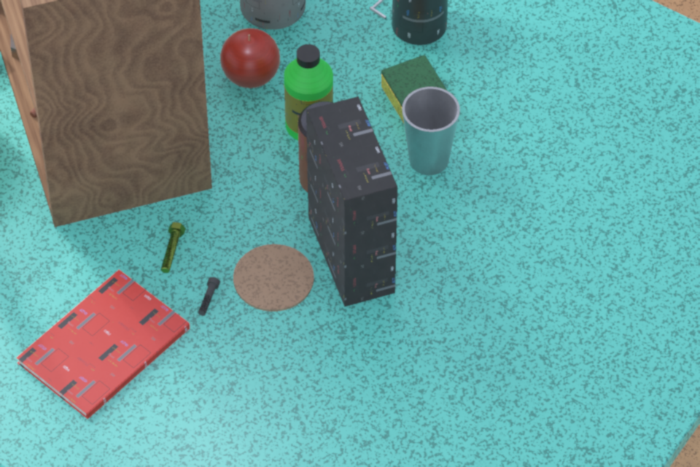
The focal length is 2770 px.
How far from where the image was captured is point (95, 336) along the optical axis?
11.121 feet

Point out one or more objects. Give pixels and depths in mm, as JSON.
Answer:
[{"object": "bottle", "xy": [305, 85], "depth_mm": 3501}, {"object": "coaster", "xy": [273, 277], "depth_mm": 3452}]

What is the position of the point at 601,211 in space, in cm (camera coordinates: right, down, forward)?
(31.9, -2.7, 351.8)

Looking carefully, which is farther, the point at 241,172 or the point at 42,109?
the point at 241,172

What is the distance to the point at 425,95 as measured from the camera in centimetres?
351.2

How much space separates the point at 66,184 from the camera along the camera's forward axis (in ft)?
11.29

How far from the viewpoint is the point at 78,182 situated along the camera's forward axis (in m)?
3.45

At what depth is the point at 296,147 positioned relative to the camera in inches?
140.96

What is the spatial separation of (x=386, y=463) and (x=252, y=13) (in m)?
0.70

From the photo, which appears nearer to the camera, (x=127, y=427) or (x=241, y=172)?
(x=127, y=427)

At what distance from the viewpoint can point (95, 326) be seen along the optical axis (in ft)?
11.15

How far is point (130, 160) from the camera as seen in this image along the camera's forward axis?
135.60 inches

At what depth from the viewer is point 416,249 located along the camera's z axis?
348.3cm

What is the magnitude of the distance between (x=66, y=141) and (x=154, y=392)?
0.33m

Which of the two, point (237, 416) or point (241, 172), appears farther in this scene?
point (241, 172)

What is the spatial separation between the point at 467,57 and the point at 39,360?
72.7 cm

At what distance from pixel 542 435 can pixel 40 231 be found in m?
0.69

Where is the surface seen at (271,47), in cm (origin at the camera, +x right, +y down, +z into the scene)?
(-10.2, -24.1, 359.9)
